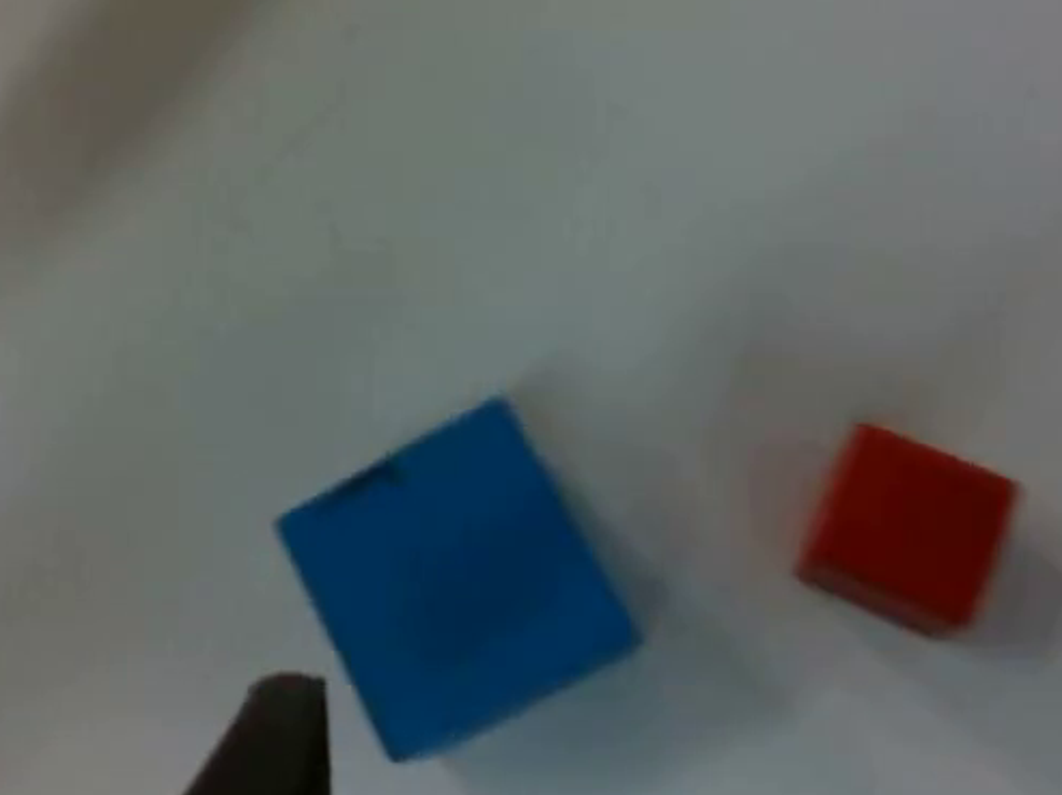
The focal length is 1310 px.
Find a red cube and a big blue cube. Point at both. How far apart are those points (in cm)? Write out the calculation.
Red cube: pixel (905, 524), depth ≈ 23.7 cm
Big blue cube: pixel (455, 576), depth ≈ 23.8 cm
Difference across the image ≈ 8.1 cm
Depth difference = 23.8 − 23.7 = 0.1 cm
Straight-line distance = √(difference across the image² + depth difference²) = √(8.1² + 0.1²) = 8.1 cm
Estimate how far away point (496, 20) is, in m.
0.316
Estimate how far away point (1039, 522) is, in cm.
26.6
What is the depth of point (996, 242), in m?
0.281
